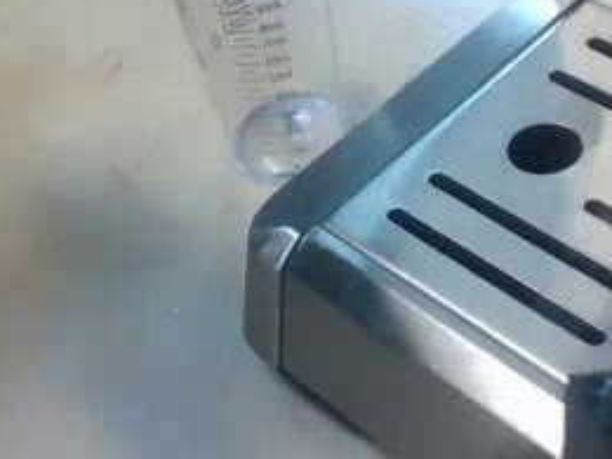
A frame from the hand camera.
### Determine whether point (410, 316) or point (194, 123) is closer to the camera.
point (410, 316)

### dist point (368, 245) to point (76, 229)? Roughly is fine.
135 mm

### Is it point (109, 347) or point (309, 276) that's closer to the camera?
point (309, 276)

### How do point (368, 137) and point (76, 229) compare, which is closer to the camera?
point (368, 137)

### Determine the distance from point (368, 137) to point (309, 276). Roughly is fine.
49 mm

